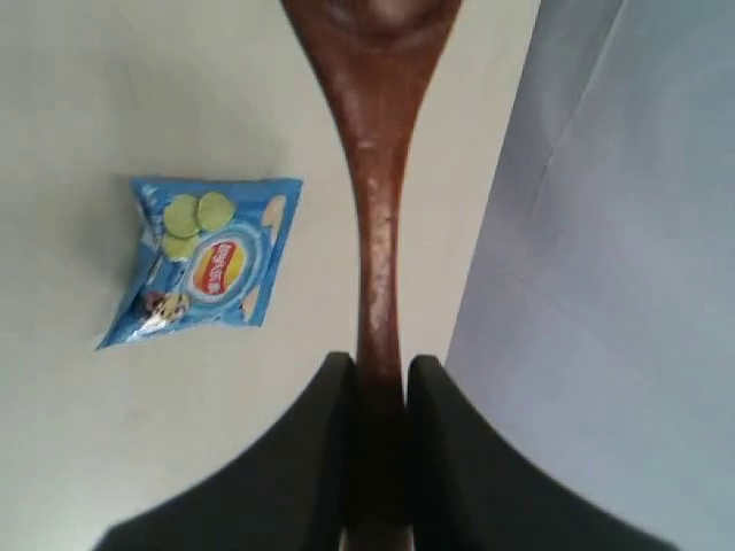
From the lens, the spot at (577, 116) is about 79 centimetres away.
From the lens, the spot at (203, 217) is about 36 centimetres away.
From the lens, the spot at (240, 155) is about 40 centimetres away.
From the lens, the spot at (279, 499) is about 6 centimetres away.
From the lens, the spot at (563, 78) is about 80 centimetres away.
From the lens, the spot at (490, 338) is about 99 centimetres away.
